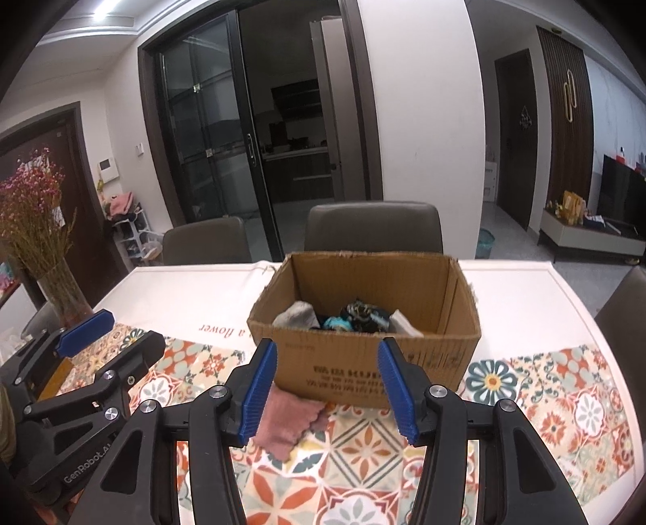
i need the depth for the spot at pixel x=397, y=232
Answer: ~24.4 in.
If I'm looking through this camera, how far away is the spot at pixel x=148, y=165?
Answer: ~54.2 in.
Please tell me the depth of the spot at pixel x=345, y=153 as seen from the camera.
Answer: ~54.5 in.
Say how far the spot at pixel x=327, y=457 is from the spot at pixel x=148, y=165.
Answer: ~80.8 in.
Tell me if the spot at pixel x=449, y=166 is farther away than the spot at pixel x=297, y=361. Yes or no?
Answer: Yes.
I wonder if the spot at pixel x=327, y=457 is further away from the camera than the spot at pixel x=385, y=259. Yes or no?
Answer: No.
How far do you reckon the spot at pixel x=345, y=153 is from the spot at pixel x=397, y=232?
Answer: ~39.4 in.
